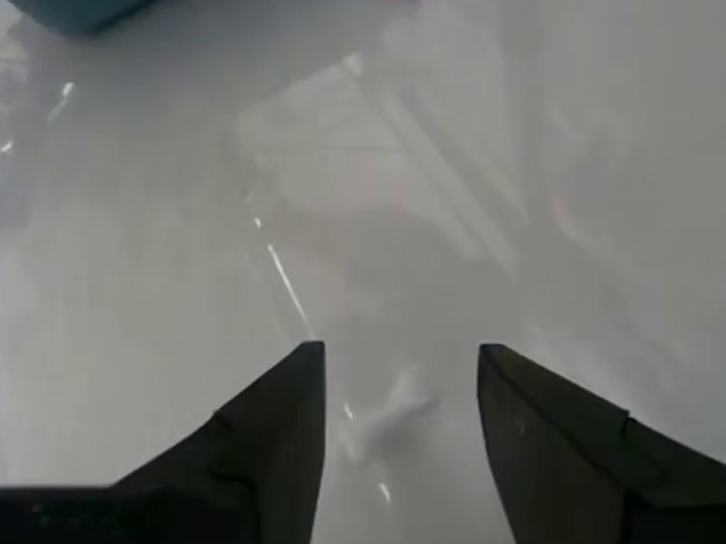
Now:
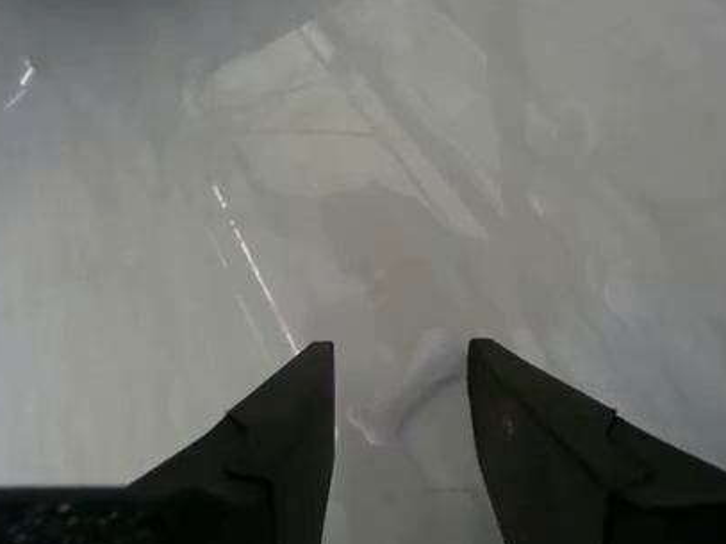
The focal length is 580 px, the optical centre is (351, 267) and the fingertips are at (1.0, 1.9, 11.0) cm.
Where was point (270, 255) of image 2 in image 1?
[295, 271]
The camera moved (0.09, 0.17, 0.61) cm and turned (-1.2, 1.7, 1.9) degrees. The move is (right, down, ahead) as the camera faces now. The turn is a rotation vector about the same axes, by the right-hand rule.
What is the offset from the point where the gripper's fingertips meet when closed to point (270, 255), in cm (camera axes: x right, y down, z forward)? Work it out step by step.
In image 1: (295, 271)
Lens distortion: small
With the camera's turn undone = (295, 271) rotated by (1.2, -1.7, -1.9) degrees = (278, 261)
Disparity in x = 278 - 270 = 8 px, too small to triangulate
Depth by eye ≈ 12.0 cm
Right of the camera = (x - centre x) · depth / focal length = (270 - 351) · 12.0 / 580 = -1.7 cm
Down from the camera = (y - centre y) · depth / focal length = (255 - 267) · 12.0 / 580 = -0.2 cm
Offset = (right, down, depth) - fingertips = (-1.7, -0.2, 12.0) - (1.0, 1.9, 11.0) = (-2.7, -2.1, 1.0) cm
Between the fingers? no
